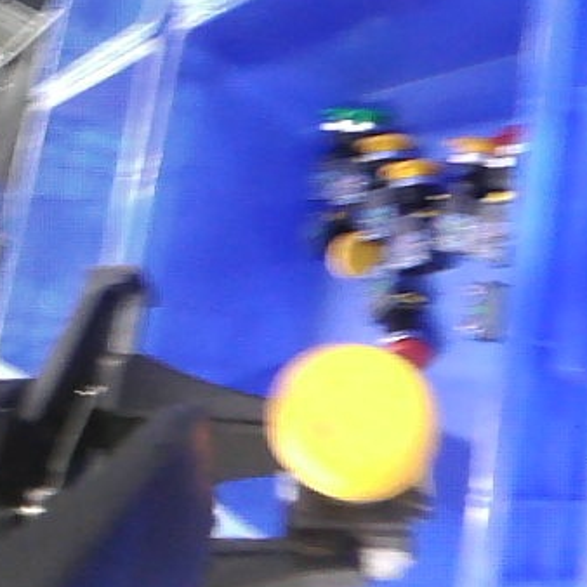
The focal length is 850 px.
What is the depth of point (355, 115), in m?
0.657
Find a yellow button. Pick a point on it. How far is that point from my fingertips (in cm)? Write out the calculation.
Where the fingertips would meet: at (435, 459), depth ≈ 11.7 cm
Yellow button: at (351, 417), depth ≈ 20.0 cm
Ahead = object depth - fingertip depth = 20.0 - 11.7 = 8.3 cm
Right of the fingertips ≈ -1.7 cm
Down from the fingertips ≈ 1.3 cm
Total distance = √(ahead² + right² + down²) = √(8.3² + (-1.7)² + 1.3²) = 8.6 cm
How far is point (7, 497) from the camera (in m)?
0.217
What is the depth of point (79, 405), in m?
0.248
